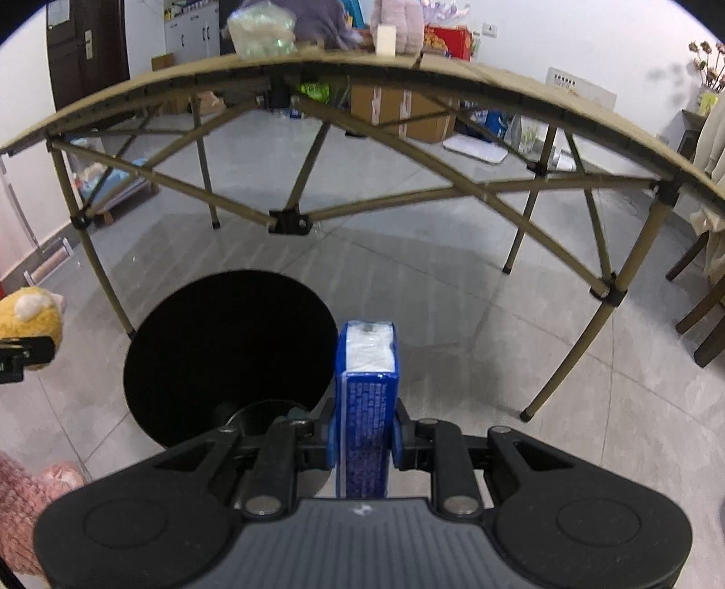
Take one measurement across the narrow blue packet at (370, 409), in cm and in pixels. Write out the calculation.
Physical size ≈ 2.0 cm
Endpoints: (336, 409), (395, 410)
Size in the image = √((395 − 336)² + (410 − 409)²) = 59 px
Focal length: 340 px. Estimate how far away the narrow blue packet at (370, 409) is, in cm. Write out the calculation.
Depth = focal length × physical size ÷ size in the image = 340 × 2.0 ÷ 59 = 11.5 cm
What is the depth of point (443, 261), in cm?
84.5
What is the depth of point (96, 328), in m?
0.63
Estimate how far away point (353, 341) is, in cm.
12.6
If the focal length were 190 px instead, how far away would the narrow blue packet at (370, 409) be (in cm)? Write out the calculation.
Depth = focal length × physical size ÷ size in the image = 190 × 2.0 ÷ 59 = 6.4 cm
